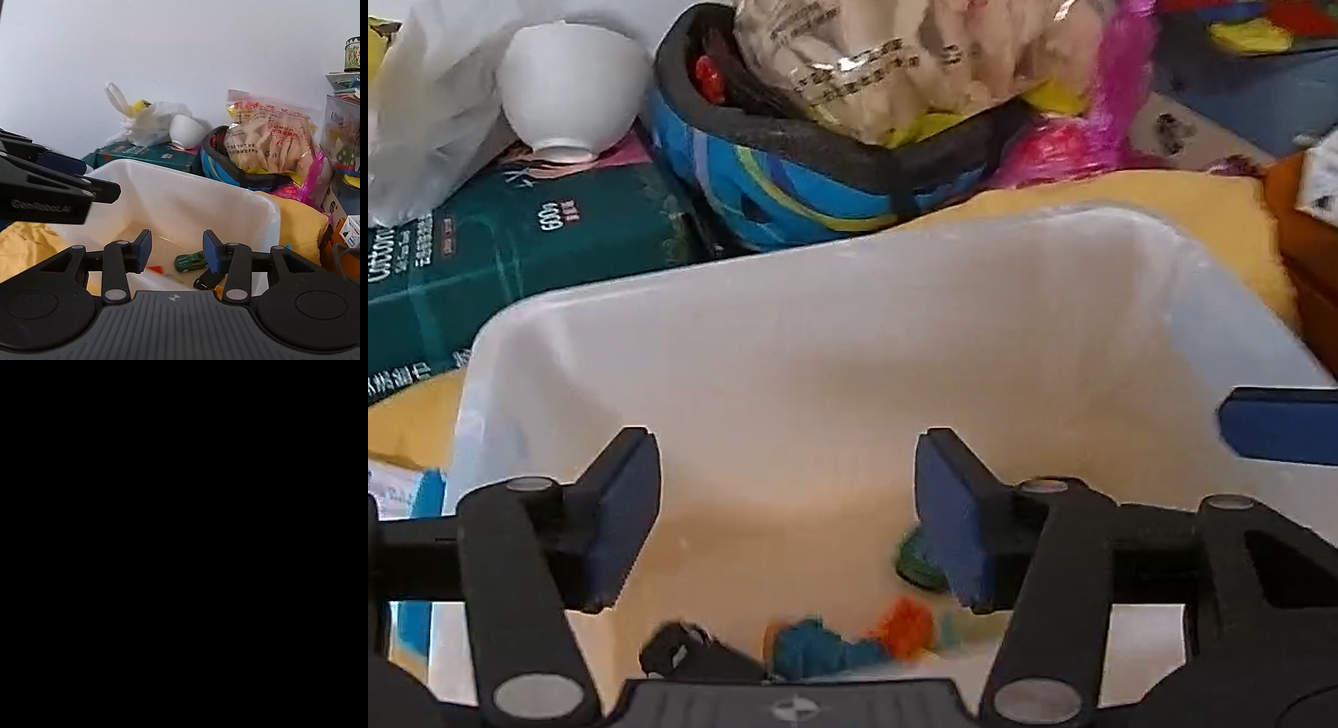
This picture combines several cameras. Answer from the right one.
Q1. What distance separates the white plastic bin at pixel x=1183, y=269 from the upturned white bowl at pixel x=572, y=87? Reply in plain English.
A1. My estimate is 34.0cm.

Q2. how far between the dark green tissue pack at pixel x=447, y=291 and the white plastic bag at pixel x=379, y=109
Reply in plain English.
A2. My estimate is 10.1cm.

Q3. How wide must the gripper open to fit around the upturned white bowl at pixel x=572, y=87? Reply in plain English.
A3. 8.9cm

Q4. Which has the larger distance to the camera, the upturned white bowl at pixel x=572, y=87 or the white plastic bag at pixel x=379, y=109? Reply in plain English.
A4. The upturned white bowl, by depth.

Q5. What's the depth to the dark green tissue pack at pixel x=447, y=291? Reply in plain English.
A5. About 41.4cm.

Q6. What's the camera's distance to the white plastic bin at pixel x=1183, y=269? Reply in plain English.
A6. 29.5cm, roughly.

